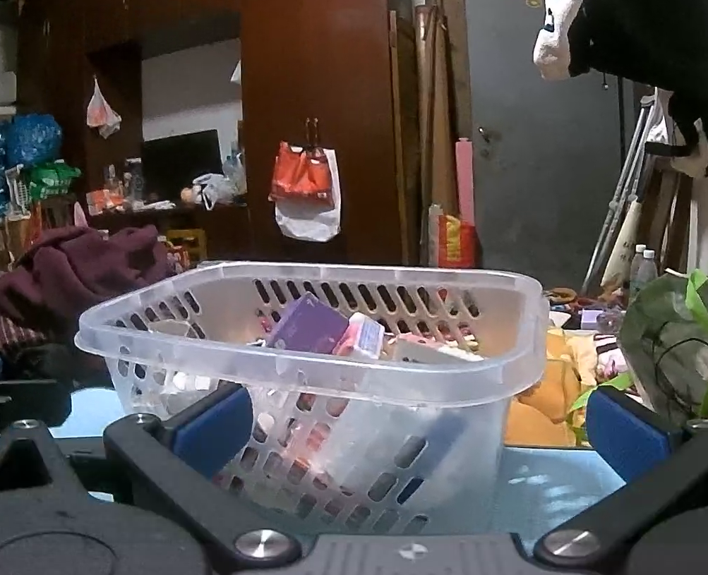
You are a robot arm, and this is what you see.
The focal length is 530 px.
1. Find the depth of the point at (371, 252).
about 246.3 cm
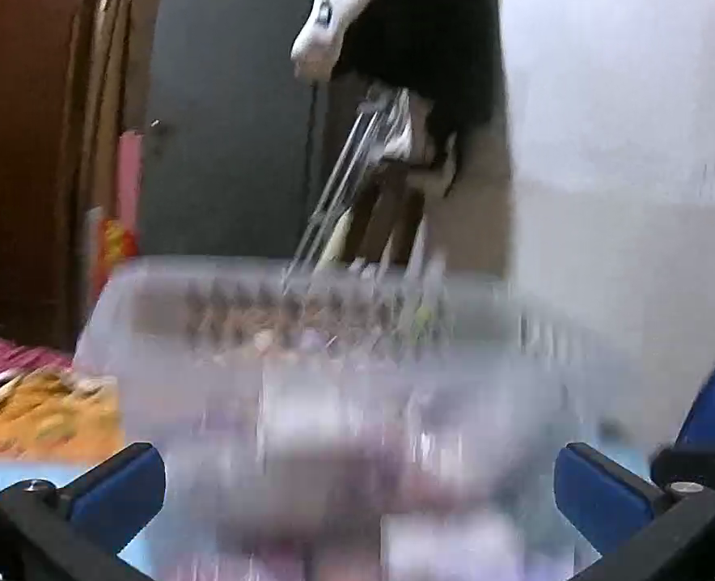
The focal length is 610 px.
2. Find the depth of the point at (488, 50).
about 130.7 cm
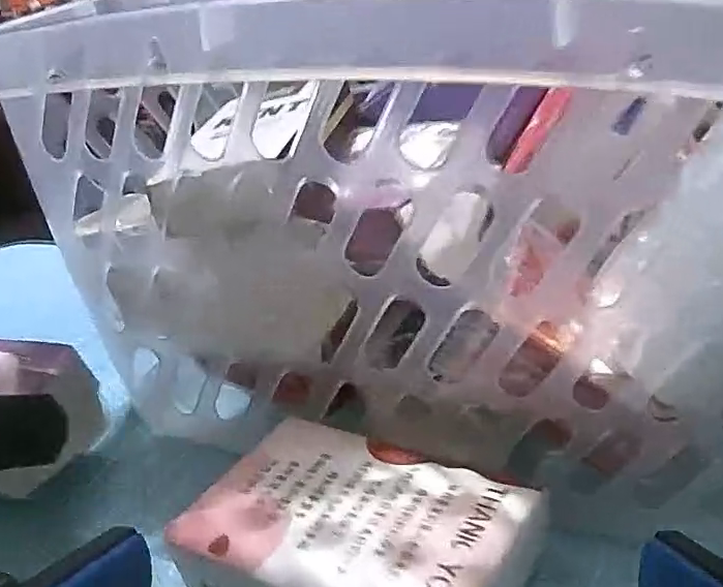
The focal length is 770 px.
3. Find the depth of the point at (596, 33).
about 11.0 cm
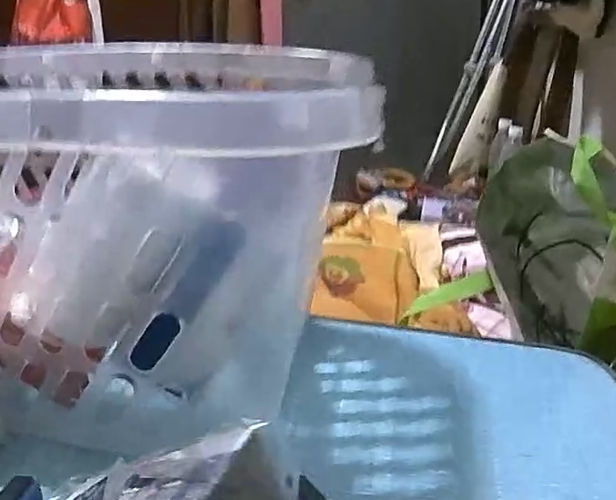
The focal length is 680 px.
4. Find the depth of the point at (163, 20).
about 221.5 cm
